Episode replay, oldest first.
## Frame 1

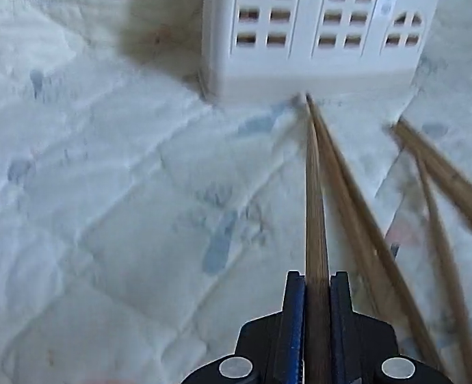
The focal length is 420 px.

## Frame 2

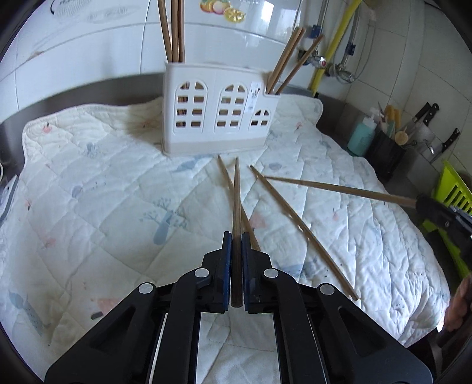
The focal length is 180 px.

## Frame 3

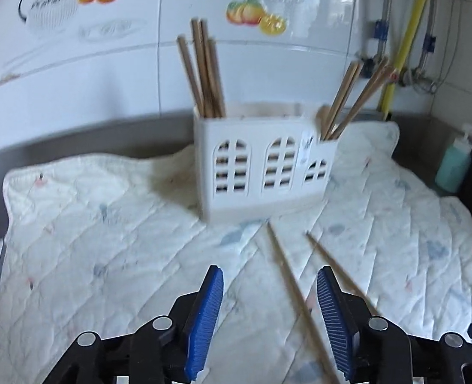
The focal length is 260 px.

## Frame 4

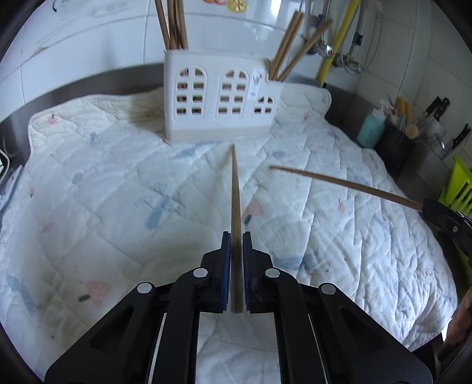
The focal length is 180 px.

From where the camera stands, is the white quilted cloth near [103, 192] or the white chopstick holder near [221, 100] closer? The white quilted cloth is closest.
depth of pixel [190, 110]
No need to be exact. Estimated at 0.24 m.
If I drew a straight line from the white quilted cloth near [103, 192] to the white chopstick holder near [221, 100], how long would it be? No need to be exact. 0.20 m
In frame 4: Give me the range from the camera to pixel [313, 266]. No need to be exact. 0.16 m, roughly.
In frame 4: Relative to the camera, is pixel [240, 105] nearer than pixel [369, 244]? Nope.
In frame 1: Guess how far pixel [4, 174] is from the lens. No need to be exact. It's roughly 0.25 m from the lens.
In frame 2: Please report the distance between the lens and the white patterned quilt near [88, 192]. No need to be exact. 0.18 m.
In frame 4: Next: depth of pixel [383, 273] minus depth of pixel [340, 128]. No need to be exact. Just about -0.34 m.
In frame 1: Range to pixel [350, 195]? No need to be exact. 0.25 m.
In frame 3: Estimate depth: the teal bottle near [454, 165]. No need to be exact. Estimated at 0.42 m.
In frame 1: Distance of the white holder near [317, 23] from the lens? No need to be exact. Close to 0.28 m.
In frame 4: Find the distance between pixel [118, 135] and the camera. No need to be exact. 0.26 m.
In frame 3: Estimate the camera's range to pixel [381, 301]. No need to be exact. Maybe 0.24 m.
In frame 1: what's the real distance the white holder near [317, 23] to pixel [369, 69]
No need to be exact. My estimate is 0.07 m.
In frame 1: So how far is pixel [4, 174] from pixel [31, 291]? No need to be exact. approx 0.10 m
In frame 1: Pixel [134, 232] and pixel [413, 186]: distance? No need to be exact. Looks like 0.18 m.
